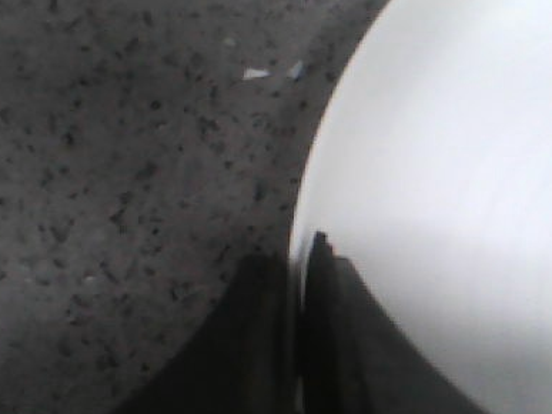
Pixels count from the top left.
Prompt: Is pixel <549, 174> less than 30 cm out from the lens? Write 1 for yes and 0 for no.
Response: 1

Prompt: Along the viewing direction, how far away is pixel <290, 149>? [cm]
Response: 13.9 cm.

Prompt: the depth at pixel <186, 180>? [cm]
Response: 13.5 cm.

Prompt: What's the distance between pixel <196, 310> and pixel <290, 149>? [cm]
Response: 3.6 cm.

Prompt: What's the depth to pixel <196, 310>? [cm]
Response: 13.4 cm.

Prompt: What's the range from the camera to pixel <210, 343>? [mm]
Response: 95 mm.

